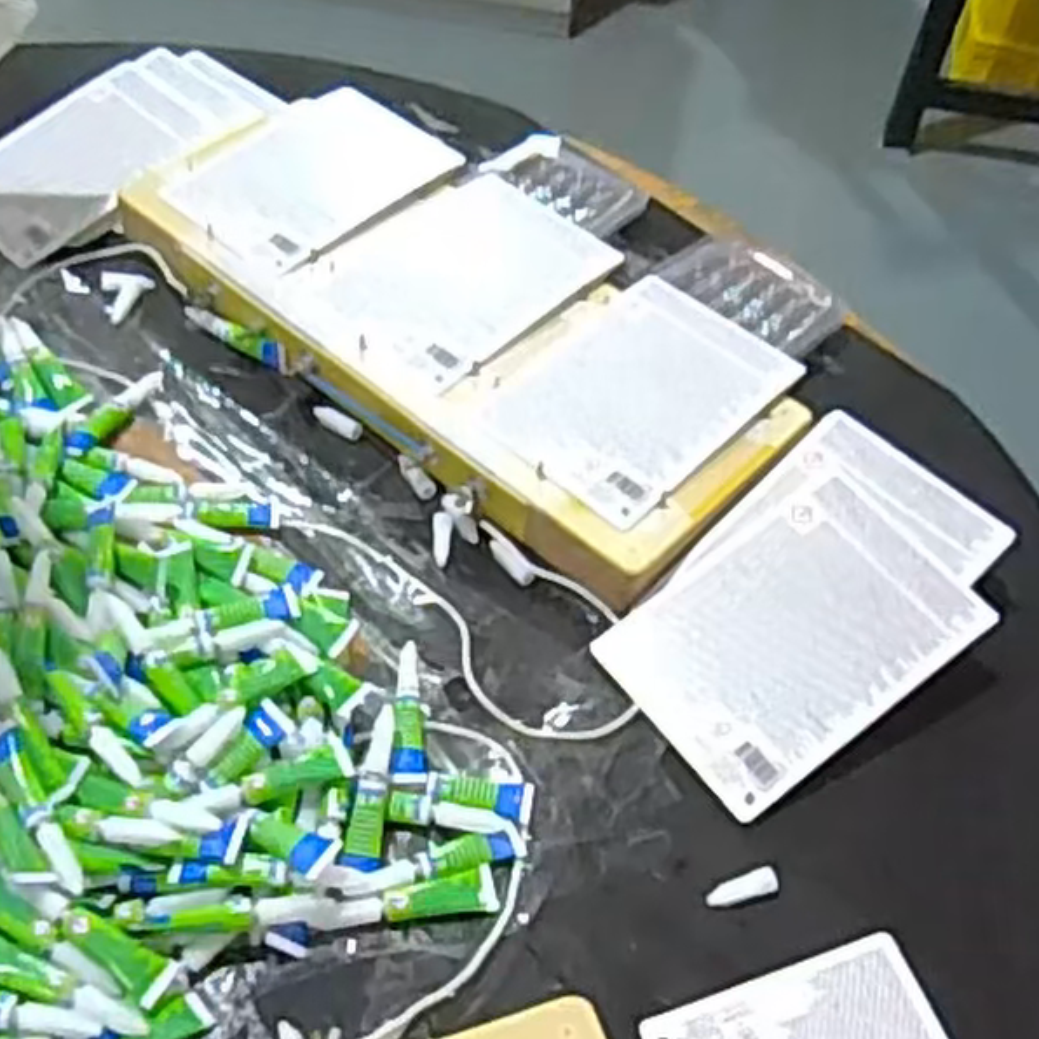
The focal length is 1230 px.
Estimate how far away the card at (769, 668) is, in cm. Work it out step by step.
Endpoints: (666, 743), (918, 537)
Physical size ≈ 16.3 cm
Size in the image = √((918 − 666)² + (743 − 537)²) = 325 px
Depth = focal length × physical size ÷ size in the image = 1230 × 16.3 ÷ 325 = 61.7 cm
